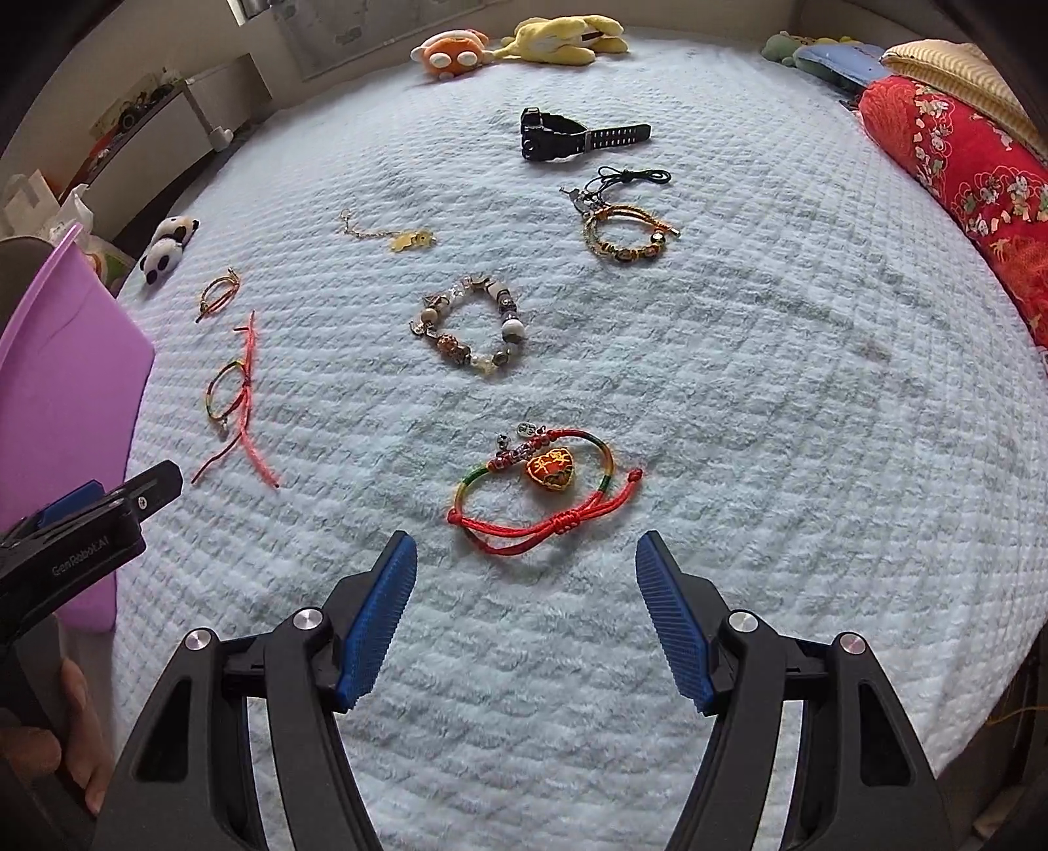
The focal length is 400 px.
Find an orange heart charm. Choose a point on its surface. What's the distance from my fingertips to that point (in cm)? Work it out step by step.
Where the fingertips would meet: at (529, 558), depth ≈ 12.9 cm
Orange heart charm: at (549, 481), depth ≈ 16.8 cm
Forward = object depth - fingertip depth = 16.8 - 12.9 = 3.9 cm
Right of the fingertips ≈ 0.9 cm
Down from the fingertips ≈ -2.2 cm
Total distance = √(forward² + right² + down²) = √(3.9² + 0.9² + (-2.2)²) = 4.6 cm
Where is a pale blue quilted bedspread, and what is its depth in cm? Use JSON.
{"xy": [753, 393], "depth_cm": 17.9}
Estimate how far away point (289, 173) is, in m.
0.397
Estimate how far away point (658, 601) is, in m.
0.097
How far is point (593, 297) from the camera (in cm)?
21.5
